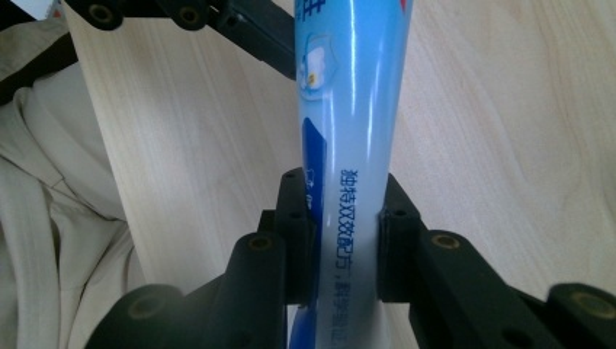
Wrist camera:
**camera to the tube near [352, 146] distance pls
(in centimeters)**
About 7.1 cm from the camera.

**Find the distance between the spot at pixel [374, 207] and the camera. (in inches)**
Roughly 3.0 in.

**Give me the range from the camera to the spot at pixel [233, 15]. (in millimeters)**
Depth: 91 mm.

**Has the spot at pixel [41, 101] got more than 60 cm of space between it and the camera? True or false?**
False.

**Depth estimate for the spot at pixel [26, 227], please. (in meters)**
Maybe 0.291 m.

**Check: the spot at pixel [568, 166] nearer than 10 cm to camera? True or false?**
False.

